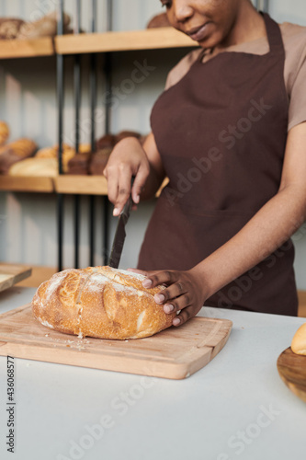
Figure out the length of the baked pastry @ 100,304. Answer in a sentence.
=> It's 0.24 m long.
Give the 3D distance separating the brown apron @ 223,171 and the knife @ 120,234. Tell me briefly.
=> Somewhere around 0.33 m.
